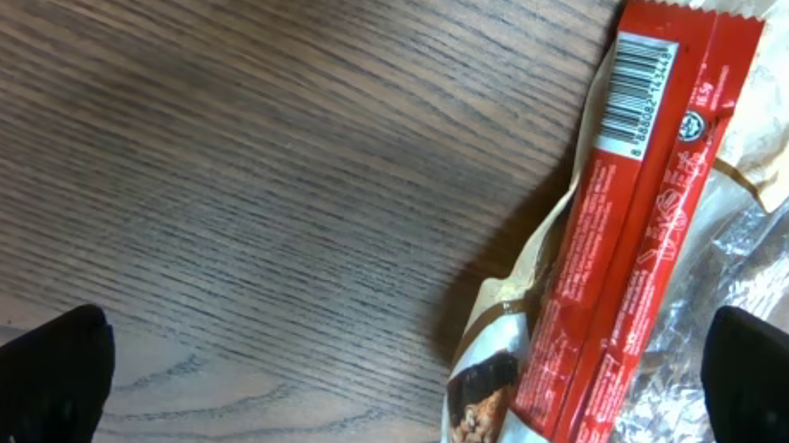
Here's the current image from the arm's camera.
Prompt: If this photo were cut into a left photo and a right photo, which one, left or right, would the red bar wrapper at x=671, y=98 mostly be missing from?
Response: left

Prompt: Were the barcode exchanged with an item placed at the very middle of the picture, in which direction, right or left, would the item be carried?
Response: right

